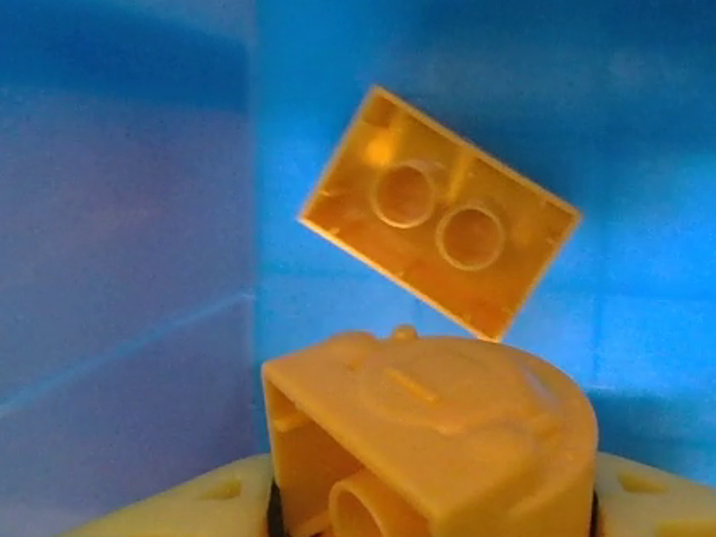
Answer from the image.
Report the point-to-point distance between the blue container at pixel (75,200) and point (641,242). Close to 11.2 centimetres.
Determine the distance from point (560,292) to the rounded orange-yellow lego at pixel (433,456). It's about 9.2 centimetres.
How far is point (653,421) to point (195,285)? About 10.6 centimetres apart.
Checking: how far is point (43,14) from point (309,259)? 8.2 centimetres or so.
Check if the blue container at pixel (75,200) is closer to camera than point (196,207). Yes
Need the closer of point (641,242) and the rounded orange-yellow lego at pixel (433,456) to the camera. It's the rounded orange-yellow lego at pixel (433,456).
Which one's further back, point (560,292) or point (43,14)? Point (560,292) is the farther one.
